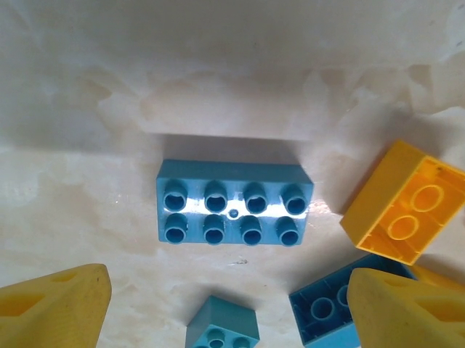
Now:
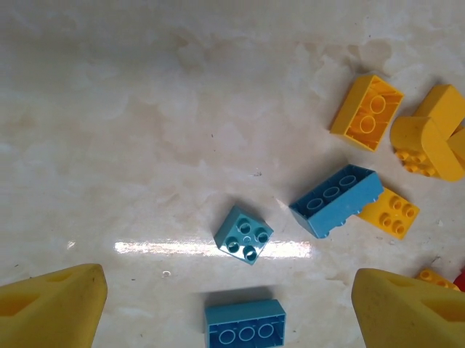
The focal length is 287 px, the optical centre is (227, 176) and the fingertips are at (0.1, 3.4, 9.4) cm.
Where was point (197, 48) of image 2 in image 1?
[128, 99]
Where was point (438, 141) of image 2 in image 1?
out of view
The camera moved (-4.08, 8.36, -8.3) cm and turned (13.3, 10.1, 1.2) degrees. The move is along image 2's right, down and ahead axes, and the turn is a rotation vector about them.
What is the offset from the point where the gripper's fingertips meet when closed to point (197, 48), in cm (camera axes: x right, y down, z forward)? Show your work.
Match in image 1: (128, 99)
Lens distortion: small
With the camera's turn undone = (128, 99) rotated by (-13.3, -10.1, -1.2) degrees = (71, 167)
Parallax in x = 71 − 197 = -126 px
Pixels from centre = 71 − 227 = -156 px
Depth = (focal length × move right − pixels from centre × move ahead) / parallax = (287 × (-4.08) − (-156) × (-8.3)) / (-126) = (-1170.96 − 1294.8) / (-126) = -2465.76 / (-126) = 19.6 cm
Right of the camera = (x − centre x) × depth / focal length = (197 − 227) × 19.6 / 287 = -2.0 cm
Down from the camera = (y − centre y) × depth / focal length = (48 − 176) × 19.6 / 287 = -8.7 cm
Offset = (right, down, depth) − fingertips = (-2.0, -8.7, 19.6) − (0.1, 3.4, 9.4) = (-2.1, -12.1, 10.2) cm
Would closing now pinch that exact spot? no
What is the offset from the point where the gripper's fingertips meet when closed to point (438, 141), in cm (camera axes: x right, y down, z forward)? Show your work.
Match in image 1: out of view, so can't triangulate
Depth ≈ 21.7 cm
Right of the camera ≈ 16.2 cm
Down from the camera ≈ -2.7 cm
Offset = (right, down, depth) − fingertips = (16.2, -2.7, 21.7) − (0.1, 3.4, 9.4) = (16.1, -6.1, 12.3) cm
Would closing now pinch that exact spot? no
